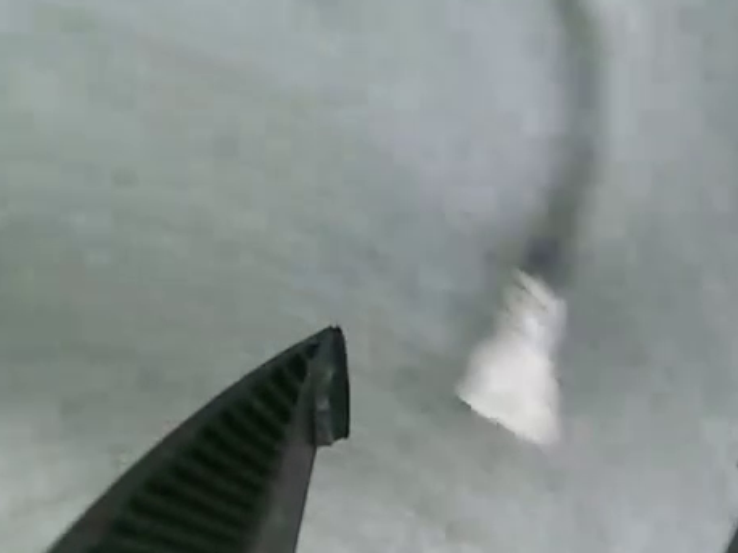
<question>Guess how far the plug near (518, 373) is from the lens.</question>
<answer>8.7 inches</answer>
<question>Which is at less depth: the point at (451, 421) or the point at (386, 47)?</question>
<answer>the point at (386, 47)</answer>
<question>Can you tell how far the point at (325, 502) is from the camera?</question>
<answer>9.5 inches</answer>
<question>Find the distance between the point at (647, 286) and the camera.</question>
<answer>8.2 inches</answer>
<question>The point at (528, 352) closer than 10 inches to the lens?</question>
<answer>yes</answer>
<question>Less than 3 inches between the lens and the point at (362, 253)?</question>
<answer>no</answer>
<question>Is the gap between the camera and the point at (322, 327) smaller than 4 inches?</question>
<answer>no</answer>
